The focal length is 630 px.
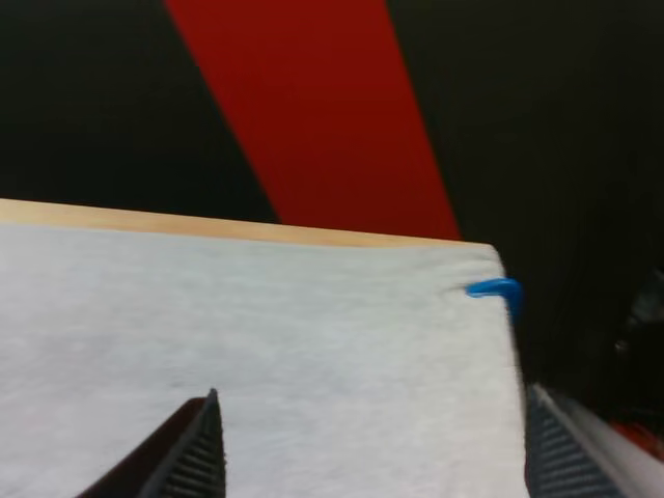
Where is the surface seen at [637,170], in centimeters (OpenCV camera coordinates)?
(44.7, -13.2, 95.7)

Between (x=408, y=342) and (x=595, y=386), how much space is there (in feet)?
2.45

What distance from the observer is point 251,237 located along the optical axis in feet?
2.27

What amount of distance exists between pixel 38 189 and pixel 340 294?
63.2 cm

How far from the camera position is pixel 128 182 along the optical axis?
3.304 ft

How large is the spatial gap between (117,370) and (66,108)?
53.5cm

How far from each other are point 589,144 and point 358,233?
440 millimetres

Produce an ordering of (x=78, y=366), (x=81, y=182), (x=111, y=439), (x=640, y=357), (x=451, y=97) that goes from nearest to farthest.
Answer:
(x=111, y=439)
(x=78, y=366)
(x=451, y=97)
(x=81, y=182)
(x=640, y=357)

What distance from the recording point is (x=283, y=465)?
1.612 feet

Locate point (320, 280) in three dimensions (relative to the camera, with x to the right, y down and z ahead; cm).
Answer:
(-2.0, 2.2, 64.6)

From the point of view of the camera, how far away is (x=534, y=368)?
1.20 m

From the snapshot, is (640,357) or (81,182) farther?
(640,357)

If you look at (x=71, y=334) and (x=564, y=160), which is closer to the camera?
(x=71, y=334)

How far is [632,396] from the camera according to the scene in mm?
1150

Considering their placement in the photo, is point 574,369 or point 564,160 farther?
point 574,369

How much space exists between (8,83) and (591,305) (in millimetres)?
987

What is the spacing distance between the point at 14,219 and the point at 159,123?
313 millimetres

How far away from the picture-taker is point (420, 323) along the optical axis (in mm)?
611

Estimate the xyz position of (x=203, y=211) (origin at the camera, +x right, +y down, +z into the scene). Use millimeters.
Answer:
(-226, -80, 1054)

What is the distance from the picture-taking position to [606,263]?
1.06 metres

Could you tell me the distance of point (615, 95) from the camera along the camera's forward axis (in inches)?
35.02

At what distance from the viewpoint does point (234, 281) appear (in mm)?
638

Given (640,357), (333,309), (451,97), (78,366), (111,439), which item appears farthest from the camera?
(640,357)
